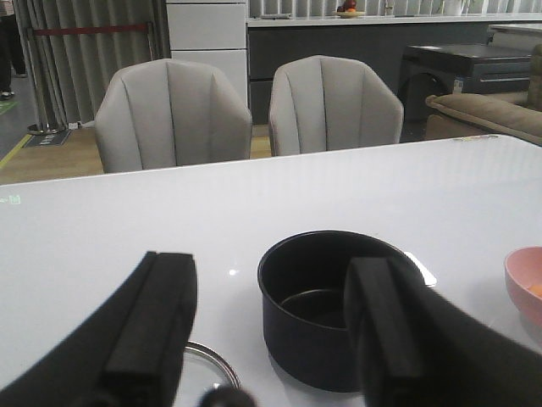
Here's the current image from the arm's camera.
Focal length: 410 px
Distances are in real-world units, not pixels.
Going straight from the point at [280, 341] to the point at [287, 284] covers 4.1 inches.
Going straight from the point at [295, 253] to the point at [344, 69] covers 42.9 inches.
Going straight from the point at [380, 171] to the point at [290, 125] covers 20.1 inches.
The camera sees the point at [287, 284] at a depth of 20.0 inches.
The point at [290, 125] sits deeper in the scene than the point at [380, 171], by 17.7 inches.
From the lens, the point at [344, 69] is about 57.0 inches away.
